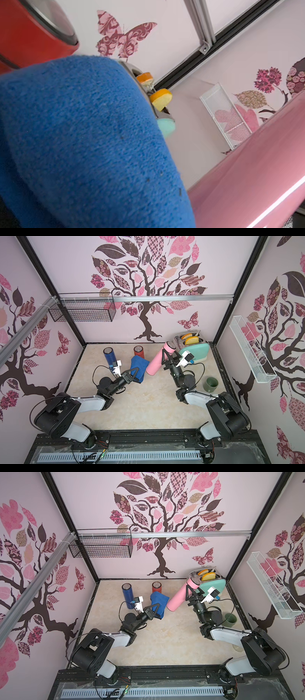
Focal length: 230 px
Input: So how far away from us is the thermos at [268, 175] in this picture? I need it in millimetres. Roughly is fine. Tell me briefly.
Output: The depth is 155 mm.
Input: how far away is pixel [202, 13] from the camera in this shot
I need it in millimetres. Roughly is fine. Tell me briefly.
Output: 669 mm or so.
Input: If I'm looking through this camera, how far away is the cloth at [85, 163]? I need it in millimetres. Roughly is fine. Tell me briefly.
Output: Estimated at 68 mm.
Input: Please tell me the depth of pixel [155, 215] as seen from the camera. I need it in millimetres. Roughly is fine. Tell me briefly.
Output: Around 64 mm.
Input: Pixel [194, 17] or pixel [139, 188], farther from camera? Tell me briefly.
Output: Pixel [194, 17] is further away.
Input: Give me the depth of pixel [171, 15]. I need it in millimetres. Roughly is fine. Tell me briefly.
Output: Pixel [171, 15] sits about 655 mm away.
